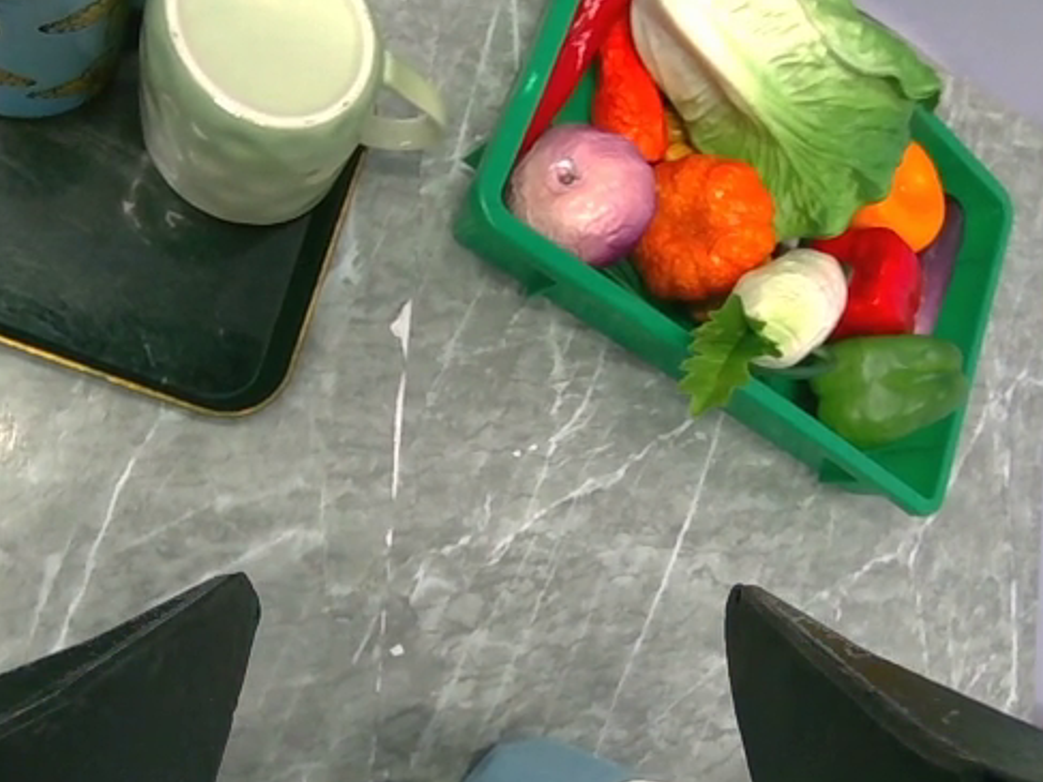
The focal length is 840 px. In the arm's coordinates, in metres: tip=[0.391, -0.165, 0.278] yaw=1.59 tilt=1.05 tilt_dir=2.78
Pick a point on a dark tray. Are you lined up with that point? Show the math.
Dark tray: at (39, 236)
Where the gripper would land if it went straight down: (194, 563)
Offset right in the image ≈ -0.065 m
Offset up in the image ≈ 0.132 m
Image right, in the arm's axes = (cos(yaw), sin(yaw)) = (cos(1.59), sin(1.59)) = (-0.019, 1.000)
Image up, in the arm's axes = (-sin(yaw), cos(yaw)) = (-1.000, -0.019)
Move = offset right * image right + offset up * image up = -0.065 * (-0.019, 1.000) + 0.132 * (-1.000, -0.019) = (-0.131, -0.068) m
Goal = tip + move = (0.391, -0.165) + (-0.131, -0.068) = (0.260, -0.233) m
Distance to move = sqrt((-0.131)^2 + (-0.068)^2) = 0.148 m
Lined up (within 0.02 m)? 0.148 >= 0.02, so no
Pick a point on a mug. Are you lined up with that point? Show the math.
Mug: at (268, 73)
Where the gripper would land if it went straight down: (194, 563)
Offset right in the image ≈ -0.001 m
Offset up in the image ≈ 0.173 m
Image right, in the arm's axes = (cos(yaw), sin(yaw)) = (cos(1.59), sin(1.59)) = (-0.019, 1.000)
Image up, in the arm's axes = (-sin(yaw), cos(yaw)) = (-1.000, -0.019)
Move = offset right * image right + offset up * image up = -0.001 * (-0.019, 1.000) + 0.173 * (-1.000, -0.019) = (-0.173, -0.004) m
Goal = tip + move = (0.391, -0.165) + (-0.173, -0.004) = (0.218, -0.169) m
Distance to move = sqrt((-0.173)^2 + (-0.004)^2) = 0.173 m
Lined up (within 0.02 m)? 0.173 >= 0.02, so no
